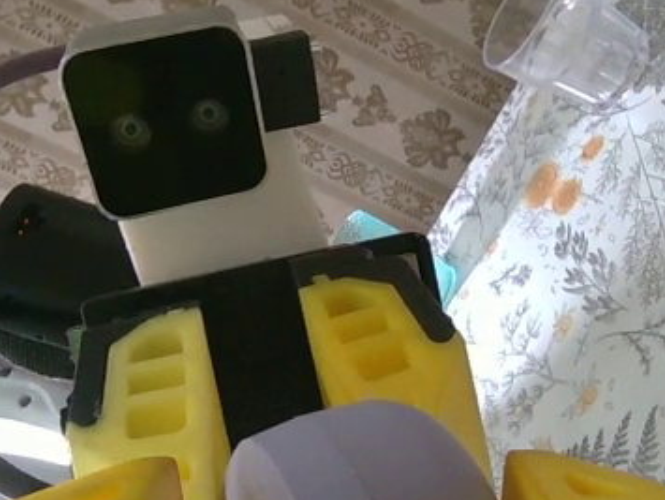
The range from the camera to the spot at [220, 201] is 7.1 inches.
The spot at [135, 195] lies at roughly 6.8 inches from the camera.
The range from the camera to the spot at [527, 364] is 19.4 inches.
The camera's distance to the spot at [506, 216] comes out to 23.5 inches.
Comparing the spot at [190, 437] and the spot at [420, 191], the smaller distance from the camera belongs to the spot at [190, 437].
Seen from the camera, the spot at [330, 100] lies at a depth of 29.6 inches.
